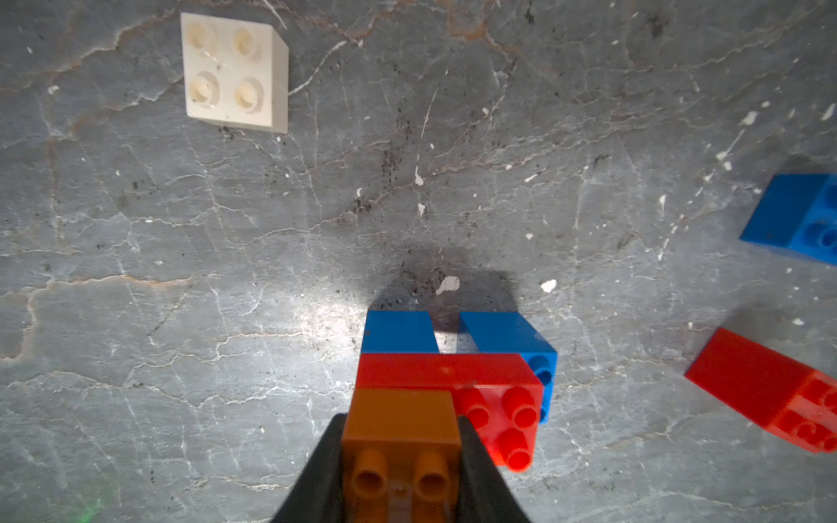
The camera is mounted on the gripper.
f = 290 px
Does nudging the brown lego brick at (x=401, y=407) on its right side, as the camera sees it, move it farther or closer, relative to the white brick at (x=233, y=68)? closer
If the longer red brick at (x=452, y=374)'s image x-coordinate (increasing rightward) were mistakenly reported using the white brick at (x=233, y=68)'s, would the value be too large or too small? too small
